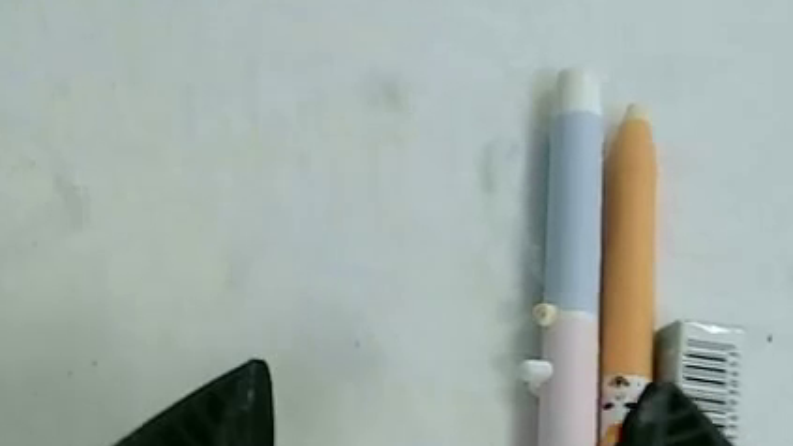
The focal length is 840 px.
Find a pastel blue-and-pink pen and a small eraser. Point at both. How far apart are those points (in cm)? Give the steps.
Pastel blue-and-pink pen: at (559, 386), depth ≈ 18.8 cm
Small eraser: at (707, 375), depth ≈ 18.6 cm
Offset across the image ≈ 3.2 cm
Depth offset = 18.8 - 18.6 = 0.2 cm
Total distance = √(offset across the image² + depth offset²) = √(3.2² + 0.2²) = 3.2 cm
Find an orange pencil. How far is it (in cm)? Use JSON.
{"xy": [628, 255], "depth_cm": 19.9}
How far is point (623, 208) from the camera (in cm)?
20.2
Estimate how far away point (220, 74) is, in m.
0.224
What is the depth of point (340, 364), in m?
0.198
